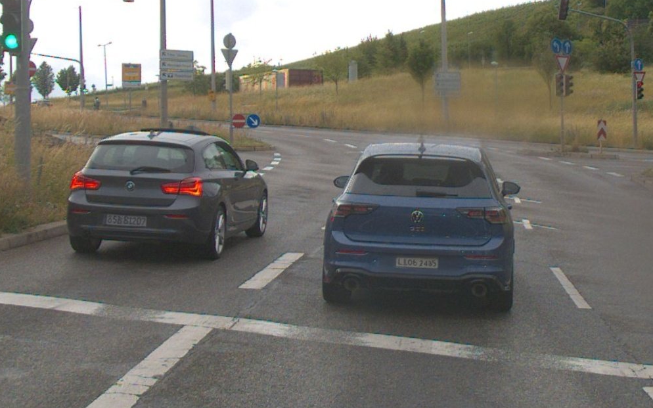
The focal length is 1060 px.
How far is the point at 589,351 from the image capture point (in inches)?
308

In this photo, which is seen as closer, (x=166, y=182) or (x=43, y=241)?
(x=166, y=182)

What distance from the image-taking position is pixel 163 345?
772 centimetres

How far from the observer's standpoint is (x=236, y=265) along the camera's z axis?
39.9 feet

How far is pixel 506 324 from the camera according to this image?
29.3 feet

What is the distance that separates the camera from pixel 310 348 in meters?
8.56

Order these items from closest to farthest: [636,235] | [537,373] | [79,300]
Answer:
1. [537,373]
2. [79,300]
3. [636,235]

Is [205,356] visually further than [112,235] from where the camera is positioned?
No

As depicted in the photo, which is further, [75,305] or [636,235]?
[636,235]

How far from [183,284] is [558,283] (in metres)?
4.00

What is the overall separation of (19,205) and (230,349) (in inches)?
271

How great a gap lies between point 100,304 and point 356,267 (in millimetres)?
2283

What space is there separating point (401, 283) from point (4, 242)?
5824 millimetres

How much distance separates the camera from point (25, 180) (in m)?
15.1

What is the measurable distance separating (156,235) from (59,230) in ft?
9.85

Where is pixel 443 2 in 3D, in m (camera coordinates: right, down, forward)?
(7.16, -11.81, 64.53)

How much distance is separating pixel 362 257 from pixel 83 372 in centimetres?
274

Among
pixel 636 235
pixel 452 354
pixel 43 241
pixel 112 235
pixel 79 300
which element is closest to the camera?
pixel 452 354

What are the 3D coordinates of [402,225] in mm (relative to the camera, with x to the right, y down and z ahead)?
(638, 170, 8933)

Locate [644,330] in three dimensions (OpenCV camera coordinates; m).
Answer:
(2.71, 1.02, 8.99)

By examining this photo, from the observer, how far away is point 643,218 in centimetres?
1912

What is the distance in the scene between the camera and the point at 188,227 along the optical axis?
11879 mm

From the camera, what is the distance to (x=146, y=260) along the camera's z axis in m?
12.4
